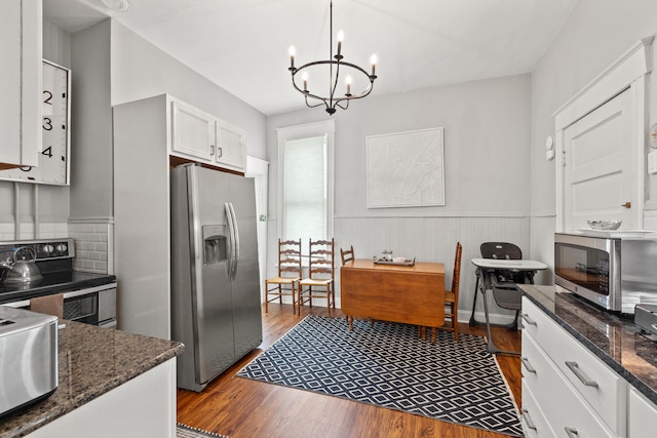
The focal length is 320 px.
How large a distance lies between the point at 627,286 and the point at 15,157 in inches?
72.5

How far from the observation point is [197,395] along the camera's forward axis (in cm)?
222

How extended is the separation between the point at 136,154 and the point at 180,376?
5.49 feet

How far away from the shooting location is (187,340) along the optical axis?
89.4 inches

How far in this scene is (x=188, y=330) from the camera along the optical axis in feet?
7.43

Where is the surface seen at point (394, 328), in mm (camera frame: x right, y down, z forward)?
(726, 1205, 3500)

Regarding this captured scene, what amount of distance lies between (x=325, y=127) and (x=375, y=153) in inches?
31.7

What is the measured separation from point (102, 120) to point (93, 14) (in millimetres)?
792

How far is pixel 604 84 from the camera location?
2039 millimetres

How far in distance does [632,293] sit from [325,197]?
3444mm

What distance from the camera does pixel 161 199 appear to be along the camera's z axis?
2.26 m

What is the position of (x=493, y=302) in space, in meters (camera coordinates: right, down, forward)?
(1.87, 0.94, 3.62)

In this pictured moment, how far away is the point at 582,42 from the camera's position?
2.36 metres

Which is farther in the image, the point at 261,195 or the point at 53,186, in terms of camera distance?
the point at 261,195

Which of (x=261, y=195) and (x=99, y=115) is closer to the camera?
(x=99, y=115)

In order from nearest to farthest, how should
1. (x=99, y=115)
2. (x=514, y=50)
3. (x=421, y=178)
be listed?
(x=99, y=115) → (x=514, y=50) → (x=421, y=178)

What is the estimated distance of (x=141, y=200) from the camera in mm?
2352

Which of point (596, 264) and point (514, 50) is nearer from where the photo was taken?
point (596, 264)

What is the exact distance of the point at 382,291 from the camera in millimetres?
3188

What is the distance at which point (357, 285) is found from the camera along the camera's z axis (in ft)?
10.9

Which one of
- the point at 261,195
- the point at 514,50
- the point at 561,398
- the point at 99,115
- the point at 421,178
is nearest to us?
the point at 561,398

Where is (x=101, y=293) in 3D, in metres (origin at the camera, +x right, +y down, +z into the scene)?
(-1.60, 0.53, 2.25)

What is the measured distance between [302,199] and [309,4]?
251 cm
